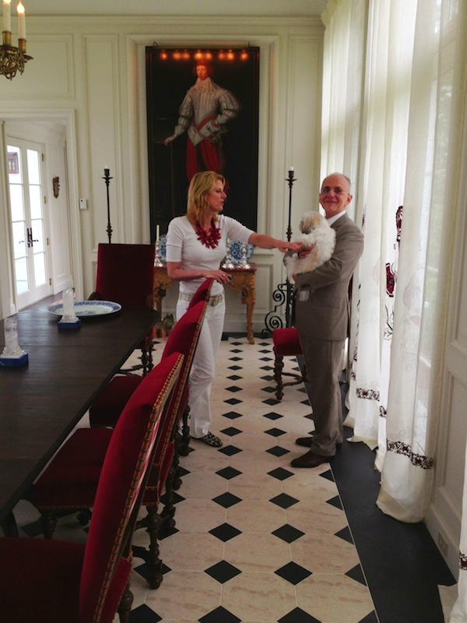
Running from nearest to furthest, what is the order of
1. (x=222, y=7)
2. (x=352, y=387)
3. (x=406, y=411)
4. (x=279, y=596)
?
(x=279, y=596) < (x=406, y=411) < (x=352, y=387) < (x=222, y=7)

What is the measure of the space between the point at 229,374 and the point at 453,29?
3.24 metres

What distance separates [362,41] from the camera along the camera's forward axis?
12.2 feet

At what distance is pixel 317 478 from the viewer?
2.99 metres

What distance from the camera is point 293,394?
14.2 ft

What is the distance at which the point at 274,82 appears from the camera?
580cm

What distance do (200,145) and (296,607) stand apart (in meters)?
4.83

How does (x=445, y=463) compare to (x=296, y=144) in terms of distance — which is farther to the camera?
(x=296, y=144)

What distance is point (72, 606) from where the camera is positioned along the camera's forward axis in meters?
1.35

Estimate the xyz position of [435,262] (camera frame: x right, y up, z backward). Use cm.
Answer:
(83, 20, -228)

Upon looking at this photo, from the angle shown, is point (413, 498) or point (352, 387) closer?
point (413, 498)

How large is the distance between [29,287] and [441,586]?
683cm

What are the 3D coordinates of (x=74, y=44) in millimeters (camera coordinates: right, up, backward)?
(-1653, 2768, -5750)

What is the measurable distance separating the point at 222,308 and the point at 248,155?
316 cm

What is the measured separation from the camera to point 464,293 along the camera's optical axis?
2.08m

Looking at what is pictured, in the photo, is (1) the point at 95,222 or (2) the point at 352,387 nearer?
(2) the point at 352,387

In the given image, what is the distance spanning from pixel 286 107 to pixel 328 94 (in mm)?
746

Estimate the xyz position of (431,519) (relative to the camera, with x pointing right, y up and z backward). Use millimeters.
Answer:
(868, -912, -2426)

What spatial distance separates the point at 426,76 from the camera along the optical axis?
7.61 feet

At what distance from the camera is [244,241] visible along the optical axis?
338cm

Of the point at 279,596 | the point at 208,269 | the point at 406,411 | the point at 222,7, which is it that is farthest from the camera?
the point at 222,7

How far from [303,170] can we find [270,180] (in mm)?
368

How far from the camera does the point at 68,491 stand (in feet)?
6.22
